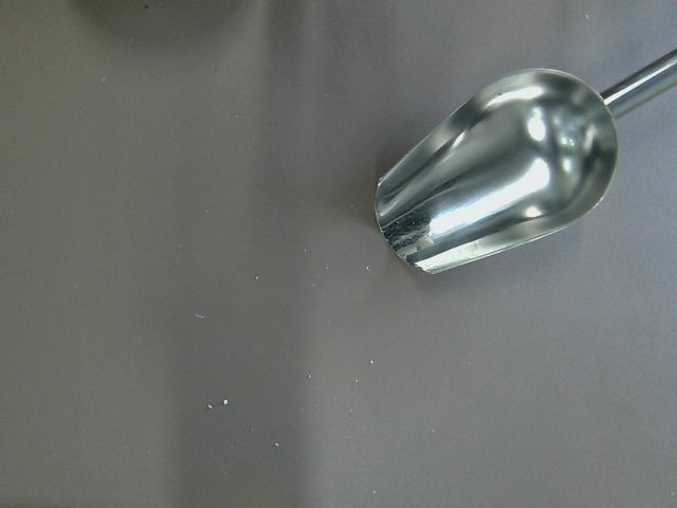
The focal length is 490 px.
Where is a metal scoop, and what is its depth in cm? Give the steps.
Location: (518, 164)
Endpoints: (504, 77), (561, 227)
Size in the image = √((561 − 504)² + (227 − 77)²) = 160 px
Physical size ≈ 9.9 cm
Depth = focal length × physical size / size in the image = 490 × 9.9 / 160 = 30.3 cm
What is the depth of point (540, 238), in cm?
32.7
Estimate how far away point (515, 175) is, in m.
0.299
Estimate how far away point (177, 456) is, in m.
0.330
